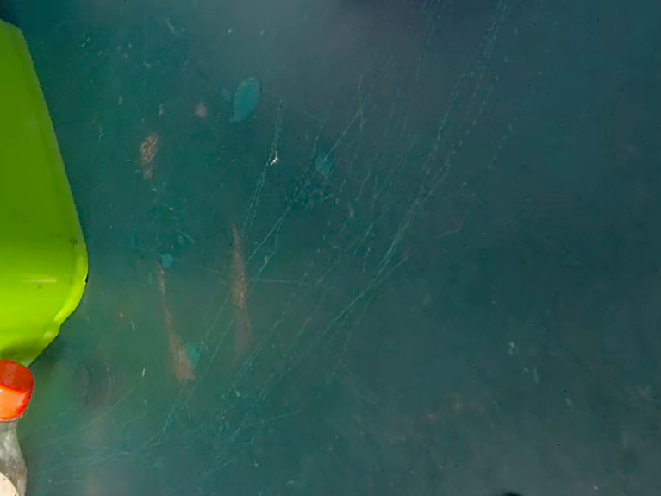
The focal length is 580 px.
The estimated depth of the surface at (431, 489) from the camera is 0.213 m.
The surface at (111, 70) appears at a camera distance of 0.321 m.
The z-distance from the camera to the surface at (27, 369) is 0.311 m.
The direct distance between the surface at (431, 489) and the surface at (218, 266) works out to 0.120 m.
